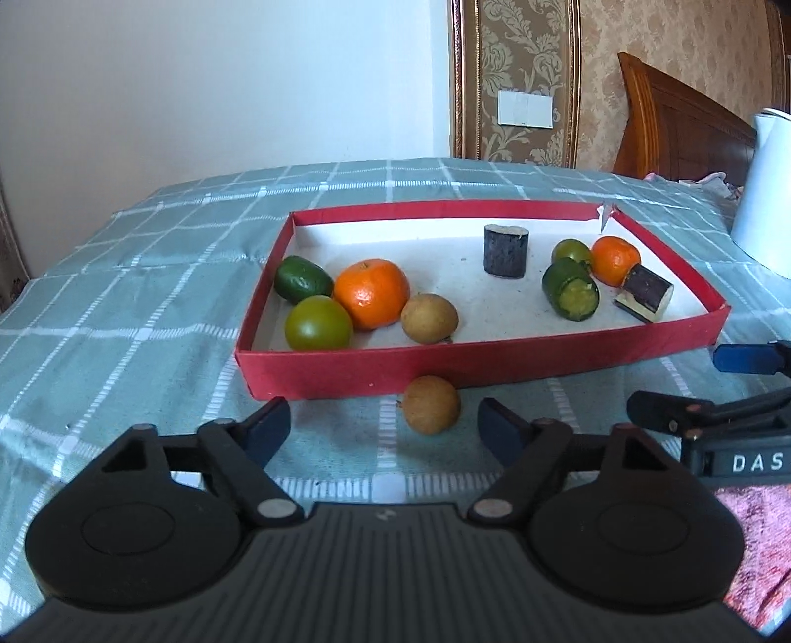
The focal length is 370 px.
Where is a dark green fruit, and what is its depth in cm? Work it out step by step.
Location: (303, 279)
Edge pixels: (290, 303), (315, 264)
Size in pixels = sqrt((315 - 290)^2 + (303 - 264)^2) = 46 px
Physical size: about 3.1 cm
Distance = focal length * physical size / size in pixels = 370 * 3.1 / 46 = 24.9 cm
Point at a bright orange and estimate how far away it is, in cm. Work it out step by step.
Location: (372, 295)
Edge pixels: (353, 264), (395, 322)
Size in pixels = sqrt((395 - 353)^2 + (322 - 264)^2) = 72 px
Physical size: about 4.1 cm
Distance = focal length * physical size / size in pixels = 370 * 4.1 / 72 = 21.1 cm
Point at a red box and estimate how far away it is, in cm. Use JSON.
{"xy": [495, 369], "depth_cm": 17.1}
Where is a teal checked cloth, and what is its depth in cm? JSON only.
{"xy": [124, 307], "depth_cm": 25.7}
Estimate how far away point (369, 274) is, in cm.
20.6
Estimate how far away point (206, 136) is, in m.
0.72
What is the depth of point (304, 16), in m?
0.62
